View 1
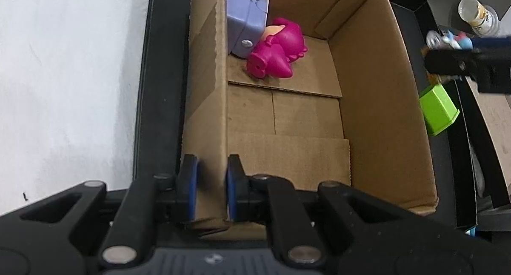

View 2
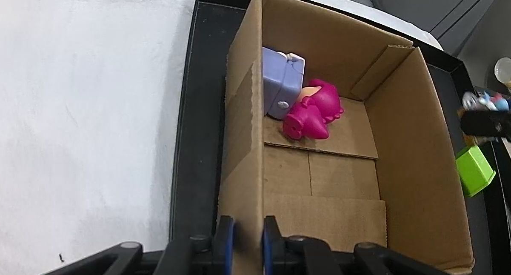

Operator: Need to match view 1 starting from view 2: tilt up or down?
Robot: Down.
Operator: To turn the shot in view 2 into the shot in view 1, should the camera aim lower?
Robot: Yes.
